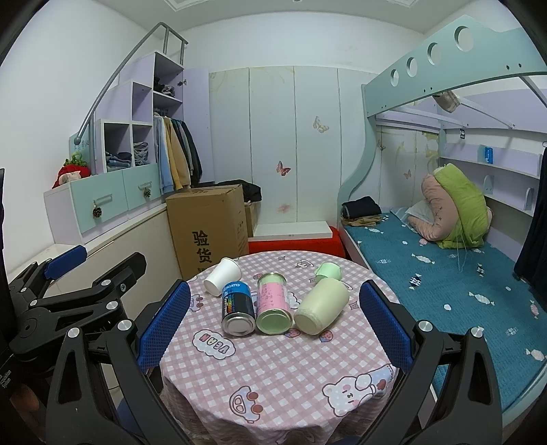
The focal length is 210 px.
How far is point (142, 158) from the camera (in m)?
1.175
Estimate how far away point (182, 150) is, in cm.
143.0
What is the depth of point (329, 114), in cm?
163.4
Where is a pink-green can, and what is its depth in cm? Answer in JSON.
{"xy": [274, 303], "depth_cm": 37.1}
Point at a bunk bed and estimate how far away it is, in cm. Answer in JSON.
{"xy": [444, 267], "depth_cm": 91.4}
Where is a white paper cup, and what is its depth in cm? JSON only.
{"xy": [223, 276], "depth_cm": 50.2}
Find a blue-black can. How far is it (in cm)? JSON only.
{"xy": [238, 308], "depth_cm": 36.5}
